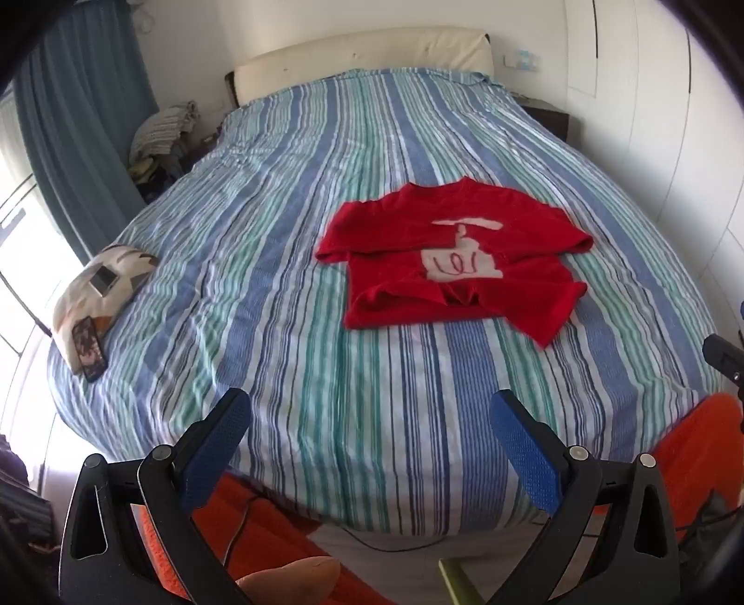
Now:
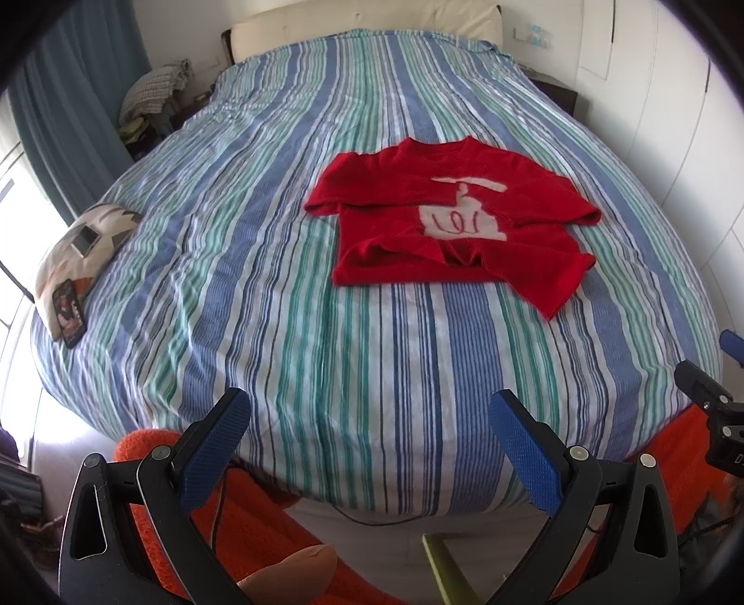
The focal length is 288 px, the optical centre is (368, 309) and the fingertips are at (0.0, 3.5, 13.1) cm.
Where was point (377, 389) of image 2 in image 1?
[388, 421]
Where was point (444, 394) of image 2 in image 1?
[449, 422]
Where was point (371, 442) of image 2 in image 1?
[384, 468]
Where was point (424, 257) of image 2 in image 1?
[427, 299]
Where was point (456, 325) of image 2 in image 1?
[458, 359]
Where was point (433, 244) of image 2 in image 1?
[434, 286]
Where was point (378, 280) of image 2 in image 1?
[386, 322]
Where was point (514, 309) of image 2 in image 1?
[511, 341]
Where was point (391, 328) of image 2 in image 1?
[399, 366]
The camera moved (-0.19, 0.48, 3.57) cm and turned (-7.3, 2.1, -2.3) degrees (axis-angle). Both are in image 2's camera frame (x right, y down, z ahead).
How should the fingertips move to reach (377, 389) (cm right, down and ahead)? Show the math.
In image 1: (388, 421)
Lens distortion: small
Without the rotation = (388, 421) rotated by (7.3, -2.1, 2.3) degrees = (373, 381)
Shift in y = 381 − 389 = -8 px, too small to triangulate
Estimated depth ≈ 28.1 cm
Right of the camera ≈ 1.0 cm
Down from the camera ≈ 8.1 cm
From the fingertips = (right, down, depth) − fingertips = (1.0, 8.1, 28.1) − (0.0, 3.5, 13.1) = (1.0, 4.6, 15.0) cm
If I closed now, would that point be between the fingertips? no
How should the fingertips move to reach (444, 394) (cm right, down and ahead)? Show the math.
In image 1: (449, 422)
Lens distortion: too large to triangulate
Estimated depth ≈ 26.9 cm
Right of the camera ≈ 7.5 cm
Down from the camera ≈ 8.4 cm
From the fingertips = (right, down, depth) − fingertips = (7.5, 8.4, 26.9) − (0.0, 3.5, 13.1) = (7.5, 4.9, 13.8) cm
If I closed now, would that point be between the fingertips? no
